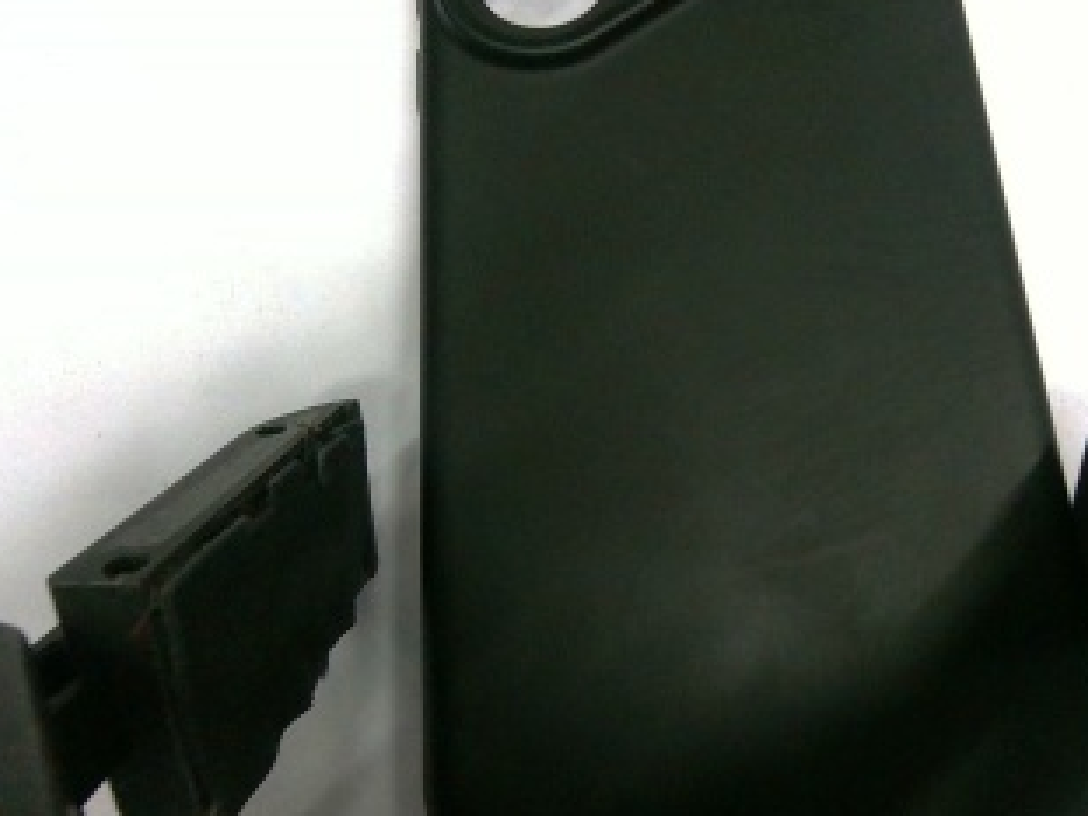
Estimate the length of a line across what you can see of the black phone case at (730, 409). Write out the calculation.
Real span: about 7.6 cm
Endpoints: (423, 411), (1042, 407)
Span in pixels = sqrt((1042 - 423)^2 + (411 - 407)^2) = 619 px
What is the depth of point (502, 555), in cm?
8.7
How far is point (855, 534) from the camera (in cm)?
8.8
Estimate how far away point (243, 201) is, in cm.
10.8
